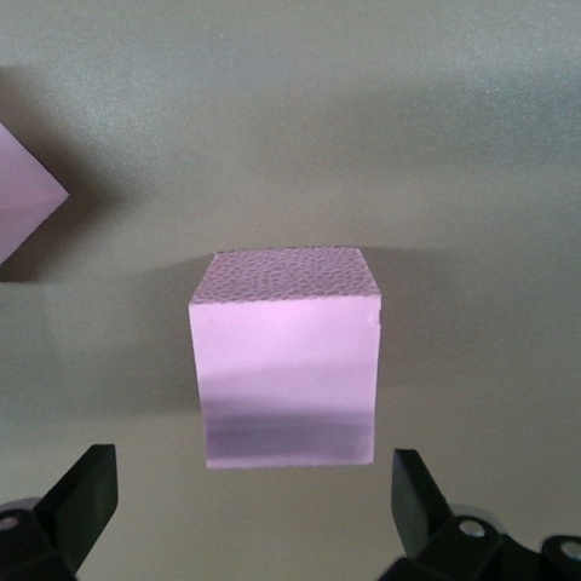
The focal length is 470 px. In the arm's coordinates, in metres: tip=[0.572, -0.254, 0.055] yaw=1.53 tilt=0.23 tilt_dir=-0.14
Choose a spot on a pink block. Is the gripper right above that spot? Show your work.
Pink block: pixel (285, 320)
Where the gripper would land: (255, 470)
Gap right in the picture ≈ 0.012 m
Gap up in the picture ≈ 0.058 m
Picture right, in the arm's axes = (cos(yaw), sin(yaw)) = (cos(1.53), sin(1.53)) = (0.041, 0.999)
Picture up, in the arm's axes = (-sin(yaw), cos(yaw)) = (-0.999, 0.041)
Move = gap right · picture right + gap up · picture up = 0.012 · (0.041, 0.999) + 0.058 · (-0.999, 0.041) = (-0.057, 0.014) m
Target = tip + move = (0.572, -0.254) + (-0.057, 0.014) = (0.515, -0.240) m
Distance to move = √((-0.057)² + 0.014²) = 0.059 m
Lined up (within 0.02 m)? 0.059 ≥ 0.02, so no
